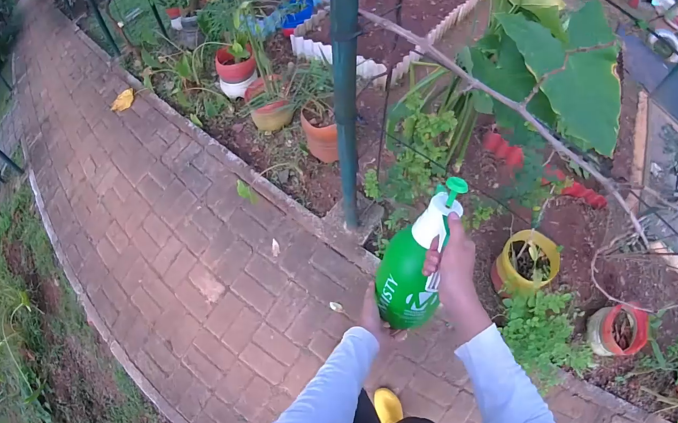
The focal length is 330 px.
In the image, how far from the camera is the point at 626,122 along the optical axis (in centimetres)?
161.7

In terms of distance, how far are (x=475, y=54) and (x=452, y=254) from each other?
63.7 centimetres

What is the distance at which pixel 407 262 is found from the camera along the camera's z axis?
0.53 metres

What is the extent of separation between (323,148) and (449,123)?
3.401 feet

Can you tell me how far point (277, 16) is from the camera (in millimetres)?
1964

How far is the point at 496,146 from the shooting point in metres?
1.58

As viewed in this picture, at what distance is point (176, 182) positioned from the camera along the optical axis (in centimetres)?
157.1

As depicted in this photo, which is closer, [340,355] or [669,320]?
[340,355]

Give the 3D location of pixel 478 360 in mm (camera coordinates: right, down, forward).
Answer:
(160, 183, 341)

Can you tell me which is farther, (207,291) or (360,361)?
(207,291)

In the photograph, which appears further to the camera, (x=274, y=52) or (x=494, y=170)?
(x=274, y=52)

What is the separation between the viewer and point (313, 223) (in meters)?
1.45

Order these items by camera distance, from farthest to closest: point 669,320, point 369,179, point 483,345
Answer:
1. point 669,320
2. point 369,179
3. point 483,345

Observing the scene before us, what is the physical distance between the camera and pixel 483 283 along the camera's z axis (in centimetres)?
136.4

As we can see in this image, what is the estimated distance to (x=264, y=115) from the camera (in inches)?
64.73

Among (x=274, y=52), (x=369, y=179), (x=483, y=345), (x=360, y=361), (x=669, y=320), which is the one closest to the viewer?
(x=483, y=345)

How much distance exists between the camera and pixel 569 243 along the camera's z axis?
131.5 centimetres

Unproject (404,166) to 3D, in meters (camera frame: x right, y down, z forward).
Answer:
(0.186, -0.129, 0.930)

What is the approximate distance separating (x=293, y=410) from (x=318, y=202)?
1189 millimetres

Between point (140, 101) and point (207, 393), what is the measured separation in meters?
1.86

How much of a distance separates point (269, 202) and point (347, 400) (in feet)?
3.86

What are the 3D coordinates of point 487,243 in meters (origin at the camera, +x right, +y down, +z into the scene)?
(0.693, 0.154, 1.430)

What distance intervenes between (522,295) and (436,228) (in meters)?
0.74
